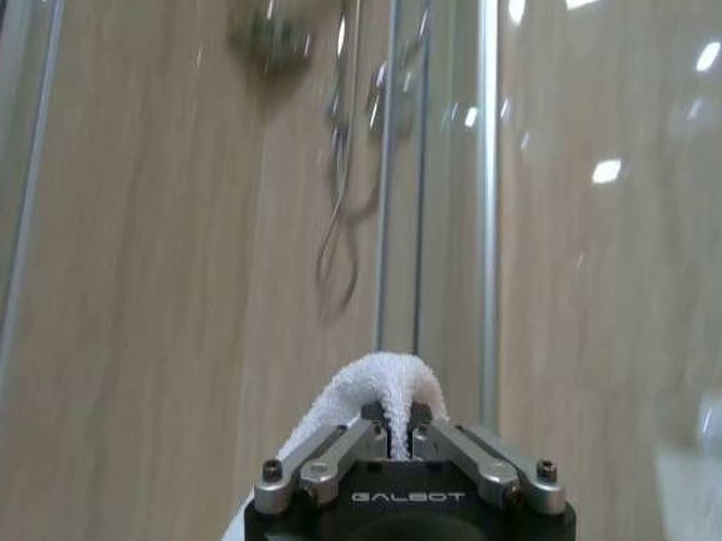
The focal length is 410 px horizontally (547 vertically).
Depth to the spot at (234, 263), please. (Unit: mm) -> 1373 mm
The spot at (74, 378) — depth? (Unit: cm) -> 90.2 cm
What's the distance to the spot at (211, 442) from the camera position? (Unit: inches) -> 49.0 in
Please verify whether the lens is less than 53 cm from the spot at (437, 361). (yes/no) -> no
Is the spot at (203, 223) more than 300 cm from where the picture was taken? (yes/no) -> no
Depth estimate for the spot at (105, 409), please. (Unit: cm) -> 96.3 cm
